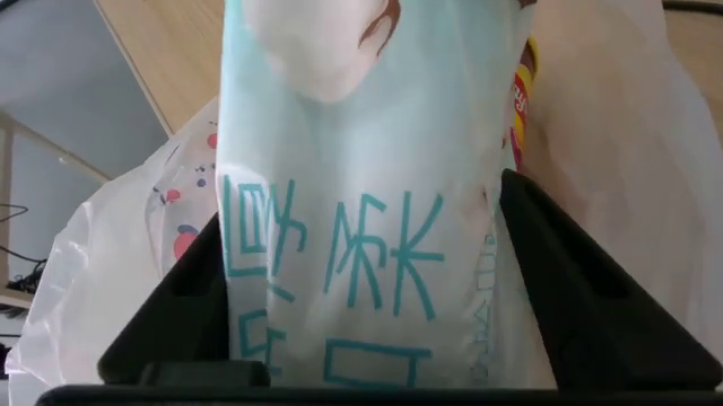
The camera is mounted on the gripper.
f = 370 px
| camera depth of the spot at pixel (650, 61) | 237 millimetres |
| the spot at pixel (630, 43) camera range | 247 millimetres |
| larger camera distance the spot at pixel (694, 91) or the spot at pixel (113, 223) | the spot at pixel (694, 91) |
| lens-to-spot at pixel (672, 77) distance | 228 millimetres |
